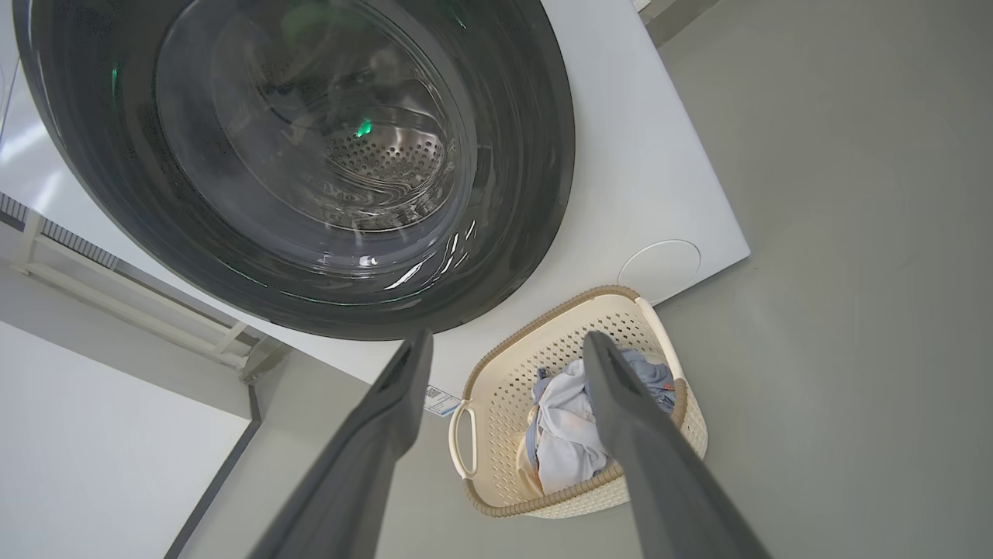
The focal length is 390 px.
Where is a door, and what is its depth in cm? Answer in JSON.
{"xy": [534, 154], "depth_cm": 33.9}
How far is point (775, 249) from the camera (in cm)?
48.3
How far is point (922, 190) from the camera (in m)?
0.40
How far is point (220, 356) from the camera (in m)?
1.78
